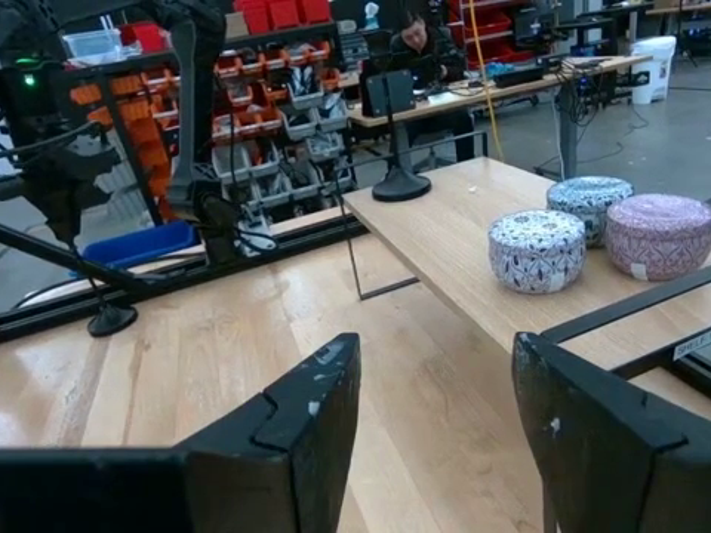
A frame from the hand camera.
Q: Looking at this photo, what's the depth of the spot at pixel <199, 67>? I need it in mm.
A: approximately 700 millimetres
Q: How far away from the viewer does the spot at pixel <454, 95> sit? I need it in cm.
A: approximately 249.0 centimetres
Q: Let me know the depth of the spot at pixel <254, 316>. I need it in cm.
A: approximately 66.0 centimetres
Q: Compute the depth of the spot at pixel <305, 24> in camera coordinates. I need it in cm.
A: approximately 221.0 centimetres
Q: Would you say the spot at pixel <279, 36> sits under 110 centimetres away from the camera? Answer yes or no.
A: no
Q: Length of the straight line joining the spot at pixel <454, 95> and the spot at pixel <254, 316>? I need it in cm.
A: approximately 217.2 centimetres
